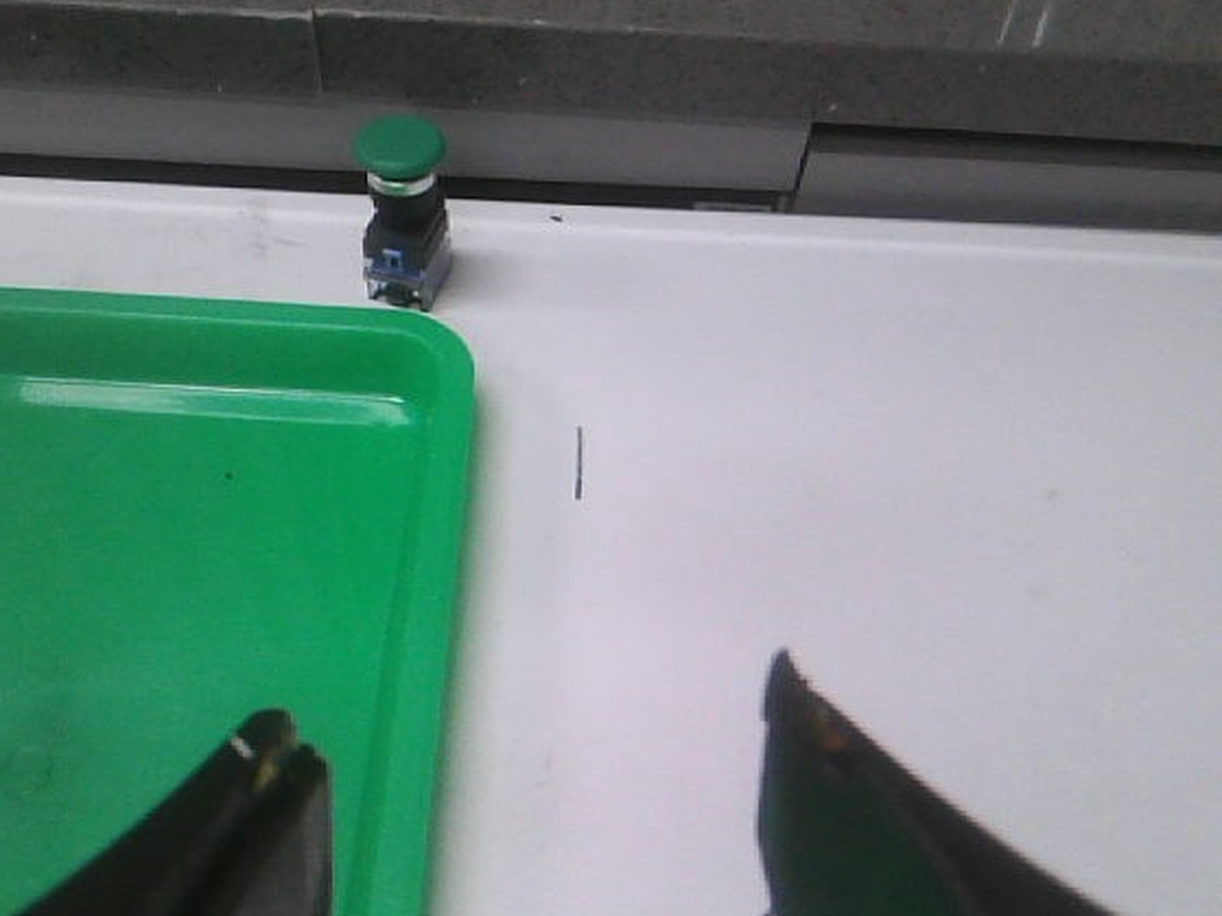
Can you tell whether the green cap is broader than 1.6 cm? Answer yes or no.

yes

